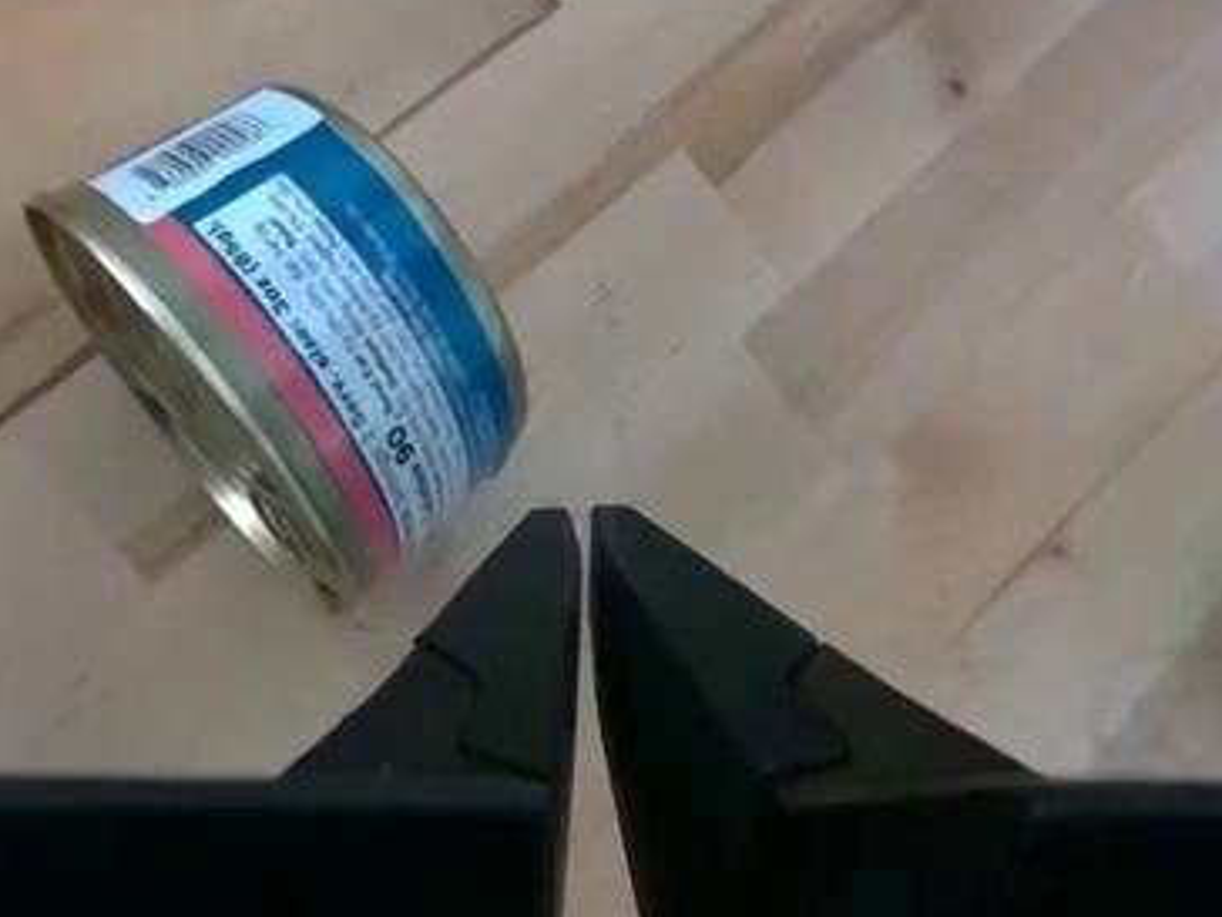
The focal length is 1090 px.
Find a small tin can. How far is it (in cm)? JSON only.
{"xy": [263, 267], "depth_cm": 15.1}
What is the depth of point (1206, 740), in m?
0.270
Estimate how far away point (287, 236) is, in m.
0.154
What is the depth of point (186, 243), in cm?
15.1
